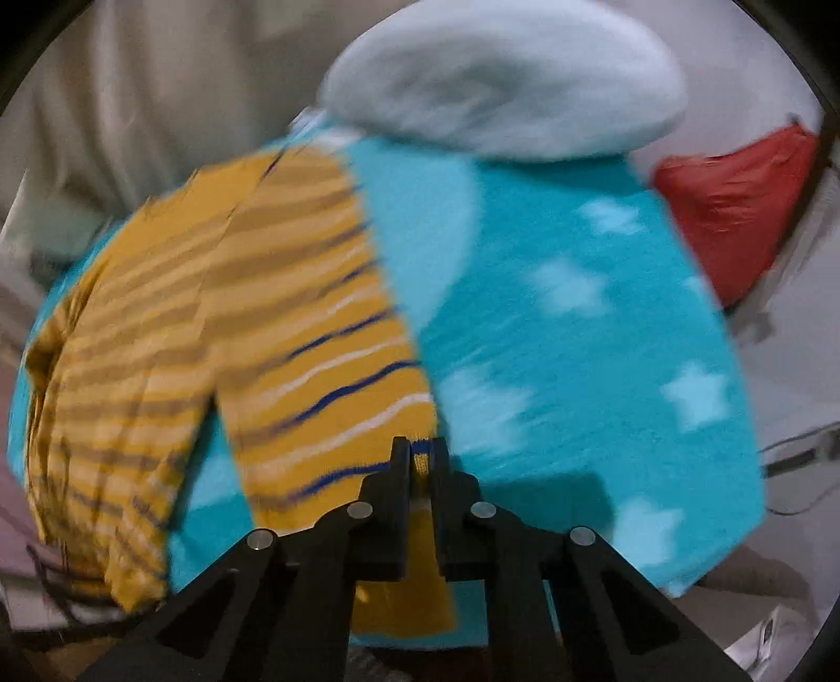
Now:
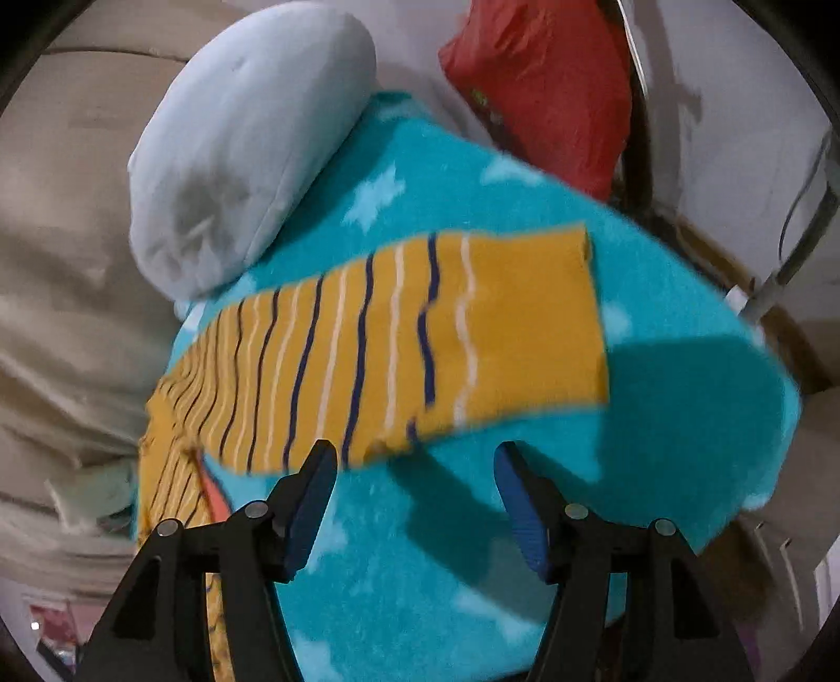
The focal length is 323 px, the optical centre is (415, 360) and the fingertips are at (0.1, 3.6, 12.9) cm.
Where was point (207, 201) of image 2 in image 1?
[511, 86]
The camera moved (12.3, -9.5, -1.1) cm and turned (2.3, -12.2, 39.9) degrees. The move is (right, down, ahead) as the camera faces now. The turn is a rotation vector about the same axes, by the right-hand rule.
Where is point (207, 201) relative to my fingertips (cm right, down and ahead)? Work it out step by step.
In image 1: (511, 86)
Lens distortion: too large to triangulate
Depth by eye ≈ 19.7 cm
Right of the camera ≈ -16.8 cm
Down from the camera ≈ -12.9 cm
From the fingertips = (right, down, depth) - fingertips = (-16.8, -12.9, 19.7) - (0.1, 3.6, 12.9) = (-16.9, -16.5, 6.8) cm
Would closing now pinch that exact spot? no
